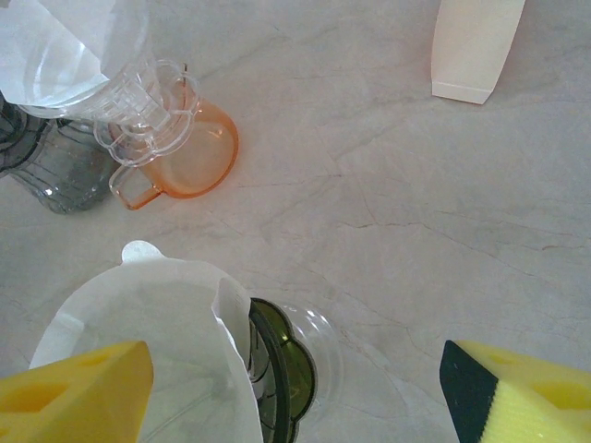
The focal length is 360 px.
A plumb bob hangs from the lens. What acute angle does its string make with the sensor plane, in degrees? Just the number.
67
